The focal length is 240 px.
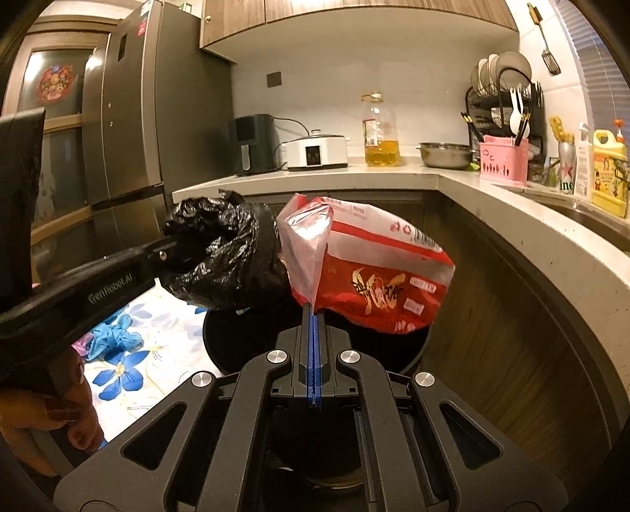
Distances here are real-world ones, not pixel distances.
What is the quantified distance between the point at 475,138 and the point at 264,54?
126.5 centimetres

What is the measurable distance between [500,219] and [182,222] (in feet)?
1.19

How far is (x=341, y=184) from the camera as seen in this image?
692 millimetres

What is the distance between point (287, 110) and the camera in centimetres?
115.4

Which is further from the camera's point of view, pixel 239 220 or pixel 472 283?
pixel 472 283

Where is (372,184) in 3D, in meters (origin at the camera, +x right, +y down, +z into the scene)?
(0.176, -0.192, 0.669)

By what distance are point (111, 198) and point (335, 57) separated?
1.35 m

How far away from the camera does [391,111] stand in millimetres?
876

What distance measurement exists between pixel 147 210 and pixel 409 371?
1.00 metres

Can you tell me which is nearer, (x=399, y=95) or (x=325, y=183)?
(x=325, y=183)

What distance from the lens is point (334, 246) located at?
0.12m

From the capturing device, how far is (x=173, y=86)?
2.381 ft

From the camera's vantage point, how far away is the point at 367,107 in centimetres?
89.6

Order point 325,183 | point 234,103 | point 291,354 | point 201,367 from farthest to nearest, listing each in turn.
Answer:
point 234,103
point 325,183
point 201,367
point 291,354

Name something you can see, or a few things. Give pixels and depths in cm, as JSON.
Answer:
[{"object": "fridge", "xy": [150, 118], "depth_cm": 66.9}, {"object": "black bag", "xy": [221, 252], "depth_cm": 14.5}]

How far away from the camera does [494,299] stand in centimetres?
30.8

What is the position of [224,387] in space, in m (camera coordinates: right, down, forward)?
(-0.032, 0.049, 0.072)

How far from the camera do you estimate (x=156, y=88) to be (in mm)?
643
